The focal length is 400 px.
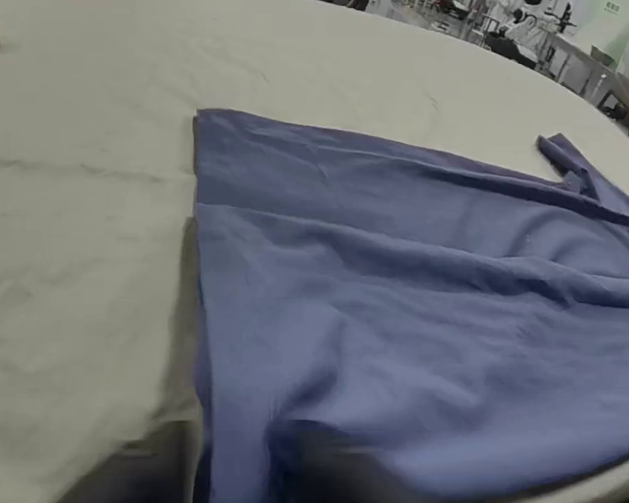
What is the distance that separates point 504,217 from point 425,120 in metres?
0.171

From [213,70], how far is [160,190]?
0.222 meters

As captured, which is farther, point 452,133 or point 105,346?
point 452,133

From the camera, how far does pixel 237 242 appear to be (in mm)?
213

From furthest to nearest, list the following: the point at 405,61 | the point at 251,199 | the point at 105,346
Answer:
1. the point at 405,61
2. the point at 251,199
3. the point at 105,346

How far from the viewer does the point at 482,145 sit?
450 mm

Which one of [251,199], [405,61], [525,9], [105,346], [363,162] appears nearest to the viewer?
[105,346]

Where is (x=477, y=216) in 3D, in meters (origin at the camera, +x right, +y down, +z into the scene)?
(0.139, -0.029, 0.319)

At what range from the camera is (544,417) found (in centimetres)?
19.5

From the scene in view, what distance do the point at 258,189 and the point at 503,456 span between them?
0.215 meters

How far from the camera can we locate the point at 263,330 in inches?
6.98

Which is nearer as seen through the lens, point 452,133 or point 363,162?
point 363,162

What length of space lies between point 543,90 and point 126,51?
1.046 meters

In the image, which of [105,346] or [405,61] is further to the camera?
[405,61]

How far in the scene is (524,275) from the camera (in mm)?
264

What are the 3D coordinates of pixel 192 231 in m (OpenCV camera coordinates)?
(-0.070, -0.012, 0.218)

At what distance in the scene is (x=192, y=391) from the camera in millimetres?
155

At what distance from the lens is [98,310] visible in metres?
0.165

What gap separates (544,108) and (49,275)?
3.079 feet

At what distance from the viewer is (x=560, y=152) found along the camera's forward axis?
1.667ft

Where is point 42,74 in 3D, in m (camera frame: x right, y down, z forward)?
(-0.266, -0.184, 0.304)

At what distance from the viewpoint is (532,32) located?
4.247 meters

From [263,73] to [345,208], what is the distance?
0.237m
